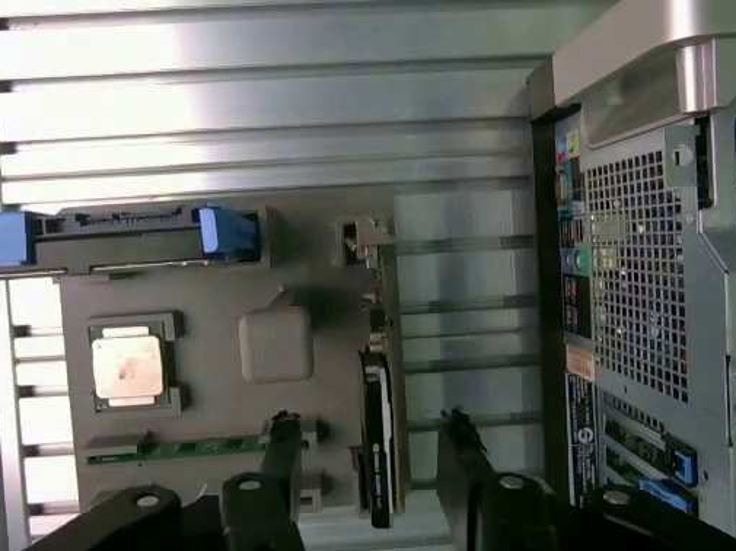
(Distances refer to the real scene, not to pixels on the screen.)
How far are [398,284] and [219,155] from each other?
0.478ft

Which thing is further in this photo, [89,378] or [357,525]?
[357,525]

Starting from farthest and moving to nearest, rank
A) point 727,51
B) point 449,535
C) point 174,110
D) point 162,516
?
point 449,535 > point 174,110 > point 727,51 > point 162,516

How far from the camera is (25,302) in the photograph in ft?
1.205

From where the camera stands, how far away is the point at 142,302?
1.198 ft

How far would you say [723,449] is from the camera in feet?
0.751

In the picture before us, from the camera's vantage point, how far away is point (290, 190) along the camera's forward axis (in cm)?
37.6

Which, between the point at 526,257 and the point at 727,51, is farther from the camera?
the point at 526,257

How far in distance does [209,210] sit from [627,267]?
0.681 feet

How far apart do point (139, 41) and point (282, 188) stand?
0.439ft

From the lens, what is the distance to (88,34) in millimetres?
362

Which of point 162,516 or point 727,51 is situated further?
point 727,51

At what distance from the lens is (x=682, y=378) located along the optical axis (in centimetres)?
25.3

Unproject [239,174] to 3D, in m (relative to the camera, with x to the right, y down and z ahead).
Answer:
(-0.084, -0.067, 0.372)

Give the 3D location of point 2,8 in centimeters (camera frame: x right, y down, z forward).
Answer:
(-24.0, -17.5, 35.9)

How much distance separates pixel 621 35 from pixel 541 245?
147mm

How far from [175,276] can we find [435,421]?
19.7 centimetres

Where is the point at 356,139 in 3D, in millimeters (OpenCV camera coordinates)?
(-8, -90, 376)

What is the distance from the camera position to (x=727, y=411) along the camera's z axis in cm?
22.6

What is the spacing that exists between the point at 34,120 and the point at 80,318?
13.4 cm

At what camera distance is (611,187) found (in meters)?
0.302

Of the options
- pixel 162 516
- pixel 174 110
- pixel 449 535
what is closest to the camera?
pixel 162 516

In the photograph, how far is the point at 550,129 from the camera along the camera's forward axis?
1.198 ft
